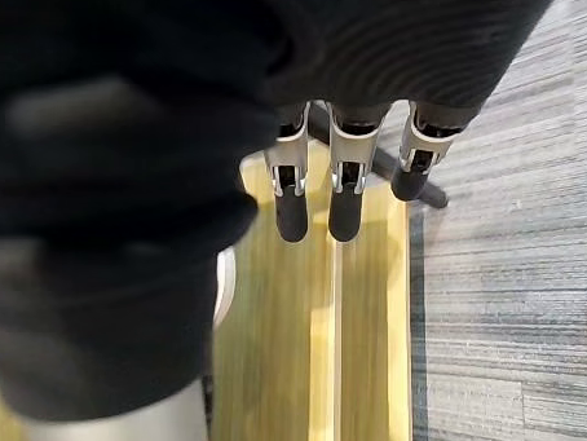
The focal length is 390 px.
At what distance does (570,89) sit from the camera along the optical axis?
50.8 cm

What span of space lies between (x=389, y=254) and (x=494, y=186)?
7.17 inches

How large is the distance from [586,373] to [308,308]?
354 millimetres

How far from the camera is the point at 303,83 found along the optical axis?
71 millimetres

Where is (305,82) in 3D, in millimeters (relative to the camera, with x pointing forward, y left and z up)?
(70, -2, 24)

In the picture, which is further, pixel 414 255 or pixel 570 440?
pixel 414 255

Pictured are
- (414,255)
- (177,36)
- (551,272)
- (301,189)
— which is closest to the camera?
(177,36)

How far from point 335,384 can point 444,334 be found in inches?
9.82

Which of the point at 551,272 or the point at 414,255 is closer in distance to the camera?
the point at 551,272

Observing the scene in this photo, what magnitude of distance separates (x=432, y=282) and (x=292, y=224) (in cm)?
48.4

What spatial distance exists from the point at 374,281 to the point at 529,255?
21.3 cm

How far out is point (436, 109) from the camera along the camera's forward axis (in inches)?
3.44

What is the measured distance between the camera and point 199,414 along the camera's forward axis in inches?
2.38

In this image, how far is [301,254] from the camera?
16.85 inches

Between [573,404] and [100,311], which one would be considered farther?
[573,404]

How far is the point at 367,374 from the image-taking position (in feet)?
1.746

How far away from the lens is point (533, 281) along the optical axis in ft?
1.627

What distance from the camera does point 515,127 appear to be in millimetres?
546

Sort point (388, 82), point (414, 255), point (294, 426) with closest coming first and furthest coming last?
point (388, 82) → point (294, 426) → point (414, 255)

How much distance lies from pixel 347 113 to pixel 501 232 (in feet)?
1.695

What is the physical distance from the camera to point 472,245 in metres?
0.558

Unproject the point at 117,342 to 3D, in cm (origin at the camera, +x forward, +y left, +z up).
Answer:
(4.9, 2.1, -1.5)

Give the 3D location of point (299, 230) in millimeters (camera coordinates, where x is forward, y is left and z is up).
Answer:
(170, -2, -4)
